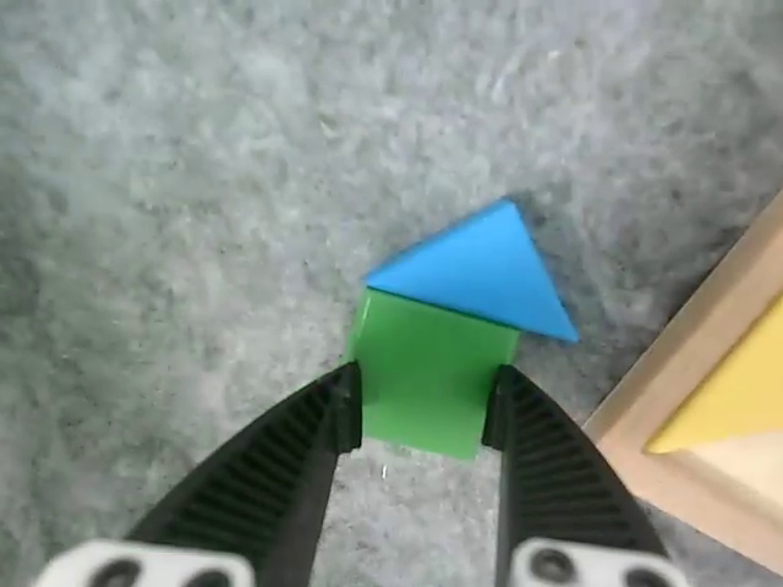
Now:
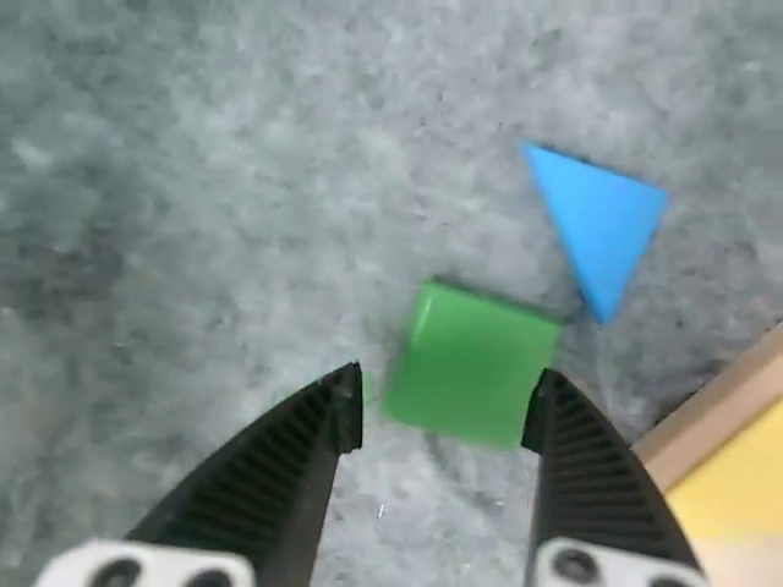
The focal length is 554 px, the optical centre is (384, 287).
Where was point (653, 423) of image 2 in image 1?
[667, 318]
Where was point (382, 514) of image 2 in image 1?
[385, 475]
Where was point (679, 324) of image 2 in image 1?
[674, 194]
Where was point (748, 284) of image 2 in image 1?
[751, 124]
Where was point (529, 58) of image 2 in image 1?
out of view
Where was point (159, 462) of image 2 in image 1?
[141, 466]
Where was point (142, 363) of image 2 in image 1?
[93, 371]
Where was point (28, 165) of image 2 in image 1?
out of view
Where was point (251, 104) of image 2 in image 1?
[110, 58]
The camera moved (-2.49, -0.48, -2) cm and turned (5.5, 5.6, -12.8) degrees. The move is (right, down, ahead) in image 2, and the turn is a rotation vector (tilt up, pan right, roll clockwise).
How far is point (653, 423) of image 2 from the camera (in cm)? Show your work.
In image 1: (667, 318)
Lens distortion: small
Without the rotation = (667, 318) rotated by (-5.5, -5.6, 12.8) degrees = (587, 424)
Parallax in x = 587 - 653 = -66 px
Pixels from centre = 587 - 384 = 203 px
Depth = (focal length · move right - pixels from centre · move ahead) / parallax = (554 · (-2.49) - 203 · (-2)) / (-66) = (-1379.46 - (-406)) / (-66) = -973.46 / (-66) = 14.7 cm
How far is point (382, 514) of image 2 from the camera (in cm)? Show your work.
In image 1: (385, 475)
Lens distortion: small
Without the rotation = (385, 475) rotated by (-5.5, -5.6, 12.8) degrees = (280, 527)
Parallax in x = 280 - 382 = -102 px
Pixels from centre = 280 - 384 = -104 px
Depth = (focal length · move right - pixels from centre · move ahead) / parallax = (554 · (-2.49) - (-104) · (-2)) / (-102) = (-1379.46 - 208) / (-102) = -1587.46 / (-102) = 15.6 cm
